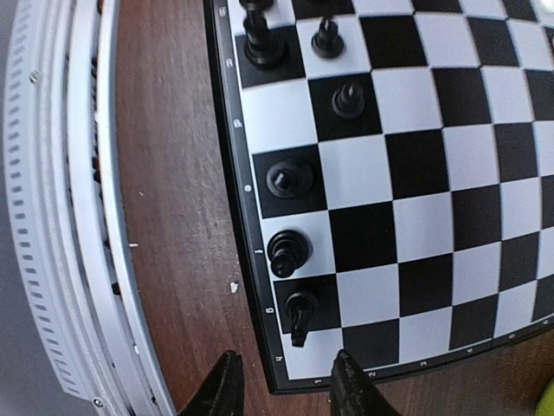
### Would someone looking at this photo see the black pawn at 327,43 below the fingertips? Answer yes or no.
No

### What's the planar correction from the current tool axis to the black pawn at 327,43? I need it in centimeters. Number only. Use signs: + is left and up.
(-1.9, 10.7)

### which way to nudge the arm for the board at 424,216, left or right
right

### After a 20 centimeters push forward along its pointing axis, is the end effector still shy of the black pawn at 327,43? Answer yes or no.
No

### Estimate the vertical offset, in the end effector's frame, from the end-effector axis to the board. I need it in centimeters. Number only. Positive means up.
2.9

